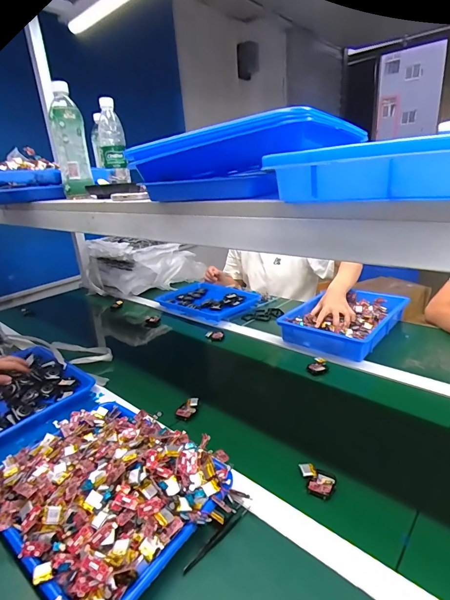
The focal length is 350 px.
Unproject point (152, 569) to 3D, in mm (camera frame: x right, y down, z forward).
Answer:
(-83, 305, 392)

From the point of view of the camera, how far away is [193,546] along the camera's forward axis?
42.8 cm

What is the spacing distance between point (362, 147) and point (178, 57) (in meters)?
2.25

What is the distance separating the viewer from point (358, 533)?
1.598 feet

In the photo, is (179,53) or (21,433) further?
(179,53)

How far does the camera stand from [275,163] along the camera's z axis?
309 mm

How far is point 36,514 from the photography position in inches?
17.35

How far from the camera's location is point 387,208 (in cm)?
28.3

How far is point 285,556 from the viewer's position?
429mm

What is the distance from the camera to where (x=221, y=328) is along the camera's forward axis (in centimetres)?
103.0

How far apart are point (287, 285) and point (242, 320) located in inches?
12.75

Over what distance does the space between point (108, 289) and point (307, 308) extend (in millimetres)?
804

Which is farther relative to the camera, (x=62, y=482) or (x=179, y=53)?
(x=179, y=53)

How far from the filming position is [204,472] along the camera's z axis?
502 mm

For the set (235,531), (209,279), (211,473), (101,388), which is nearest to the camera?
(235,531)

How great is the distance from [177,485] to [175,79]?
221.8cm

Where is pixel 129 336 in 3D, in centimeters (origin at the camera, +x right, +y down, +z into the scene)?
(-37.7, 14.3, 136.1)

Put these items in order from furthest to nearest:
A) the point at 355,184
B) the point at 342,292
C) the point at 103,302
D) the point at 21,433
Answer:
the point at 103,302 → the point at 342,292 → the point at 21,433 → the point at 355,184

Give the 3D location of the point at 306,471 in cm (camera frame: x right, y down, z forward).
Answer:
(12.2, 25.9, 52.2)

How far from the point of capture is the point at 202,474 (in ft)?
1.64

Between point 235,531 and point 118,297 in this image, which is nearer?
point 235,531

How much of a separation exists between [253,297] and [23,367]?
0.70 metres

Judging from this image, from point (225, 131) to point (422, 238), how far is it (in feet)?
0.69
